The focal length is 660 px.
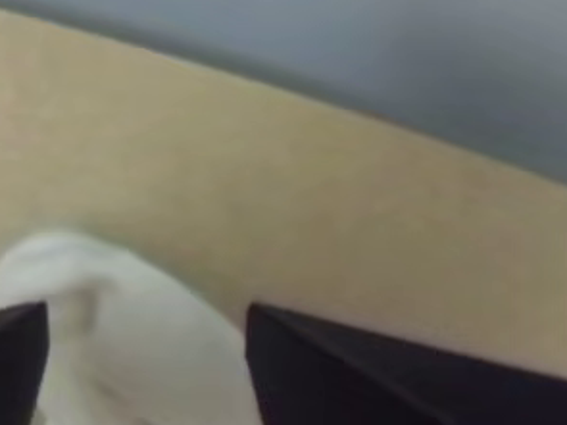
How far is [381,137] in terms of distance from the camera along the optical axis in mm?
189

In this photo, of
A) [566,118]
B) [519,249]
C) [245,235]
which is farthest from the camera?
[566,118]

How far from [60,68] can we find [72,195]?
36 mm

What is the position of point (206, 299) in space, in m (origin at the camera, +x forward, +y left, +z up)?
(0.160, 0.018, -0.021)

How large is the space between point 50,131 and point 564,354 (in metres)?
0.161

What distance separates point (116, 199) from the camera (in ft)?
0.529

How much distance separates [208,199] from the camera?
6.62 inches

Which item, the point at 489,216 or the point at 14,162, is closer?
the point at 14,162

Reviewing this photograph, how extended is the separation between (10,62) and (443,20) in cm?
12.9

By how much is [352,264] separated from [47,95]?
0.092 meters

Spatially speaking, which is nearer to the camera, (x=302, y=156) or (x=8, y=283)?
(x=8, y=283)

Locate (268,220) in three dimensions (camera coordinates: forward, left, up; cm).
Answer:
(17.1, 0.4, -0.2)

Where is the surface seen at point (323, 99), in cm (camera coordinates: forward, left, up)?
(22.0, -1.4, 3.8)

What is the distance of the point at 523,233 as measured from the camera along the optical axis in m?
0.193

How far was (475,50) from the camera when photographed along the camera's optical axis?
0.205 metres

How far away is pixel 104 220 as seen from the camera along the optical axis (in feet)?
0.521

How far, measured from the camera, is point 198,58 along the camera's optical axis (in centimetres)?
21.2

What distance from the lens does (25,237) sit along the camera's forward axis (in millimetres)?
152

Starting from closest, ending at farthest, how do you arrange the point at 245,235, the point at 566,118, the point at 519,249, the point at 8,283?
the point at 8,283
the point at 245,235
the point at 519,249
the point at 566,118

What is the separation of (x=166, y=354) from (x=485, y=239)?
0.317 feet

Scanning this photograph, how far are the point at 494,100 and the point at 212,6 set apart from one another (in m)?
0.104

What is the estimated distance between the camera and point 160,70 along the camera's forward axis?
176 mm

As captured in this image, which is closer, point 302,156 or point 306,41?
point 302,156
